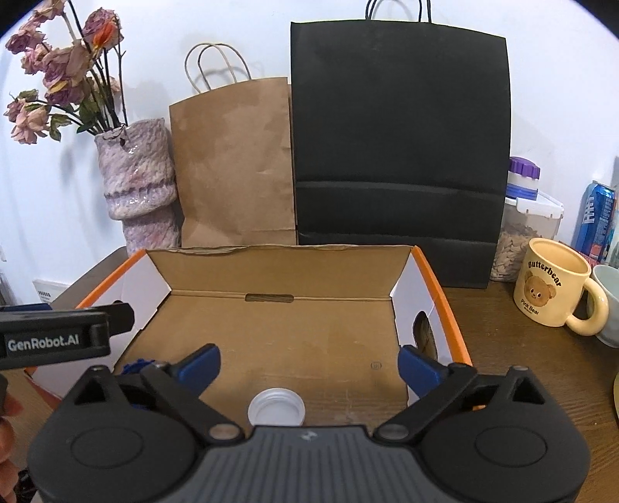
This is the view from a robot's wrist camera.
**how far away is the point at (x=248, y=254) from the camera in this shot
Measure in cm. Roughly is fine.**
32

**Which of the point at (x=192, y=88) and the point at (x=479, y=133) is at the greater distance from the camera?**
point at (x=192, y=88)

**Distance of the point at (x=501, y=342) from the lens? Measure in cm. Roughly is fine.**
26

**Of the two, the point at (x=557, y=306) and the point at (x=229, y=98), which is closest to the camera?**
point at (x=557, y=306)

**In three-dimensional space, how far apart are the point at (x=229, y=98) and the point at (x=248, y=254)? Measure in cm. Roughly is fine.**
23

